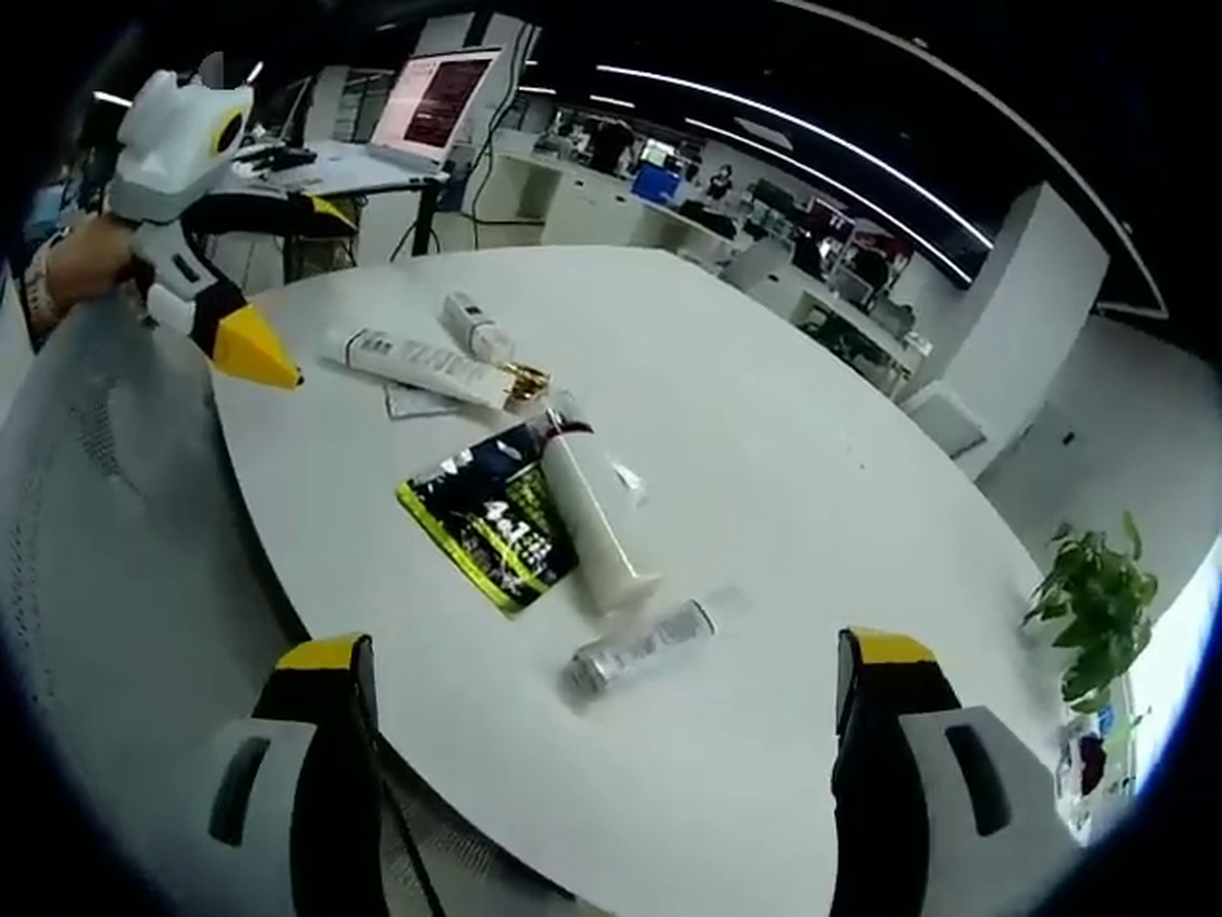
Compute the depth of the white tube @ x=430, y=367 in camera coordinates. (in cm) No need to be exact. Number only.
31
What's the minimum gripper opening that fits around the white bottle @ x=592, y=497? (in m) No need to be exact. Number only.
0.05
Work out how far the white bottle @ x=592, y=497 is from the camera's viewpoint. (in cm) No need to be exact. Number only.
25
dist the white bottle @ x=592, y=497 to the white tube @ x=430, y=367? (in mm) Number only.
181
